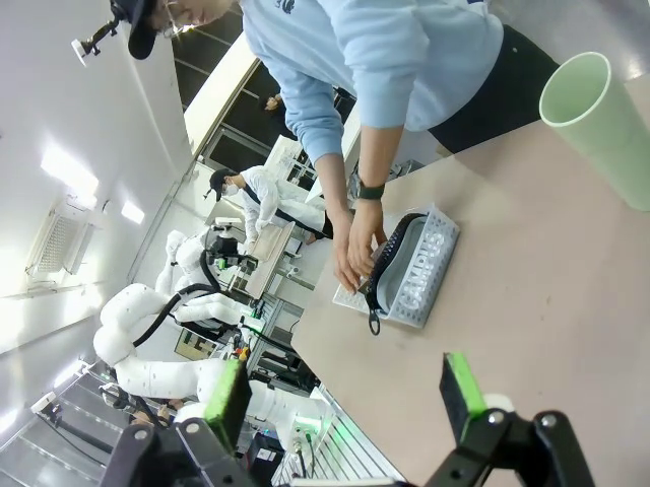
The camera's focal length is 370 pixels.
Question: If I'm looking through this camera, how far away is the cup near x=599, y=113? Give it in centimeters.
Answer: 21.2 cm.

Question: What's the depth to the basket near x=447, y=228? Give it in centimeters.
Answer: 60.4 cm.

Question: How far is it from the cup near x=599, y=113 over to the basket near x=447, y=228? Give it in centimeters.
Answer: 39.8 cm.

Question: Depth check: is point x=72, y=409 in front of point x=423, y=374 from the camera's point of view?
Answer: No.

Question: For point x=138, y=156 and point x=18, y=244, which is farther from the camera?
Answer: Point x=138, y=156.

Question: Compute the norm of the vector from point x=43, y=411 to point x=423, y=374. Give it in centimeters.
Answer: 69.4 cm.

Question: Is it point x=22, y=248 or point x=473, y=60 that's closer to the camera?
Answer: Point x=473, y=60.

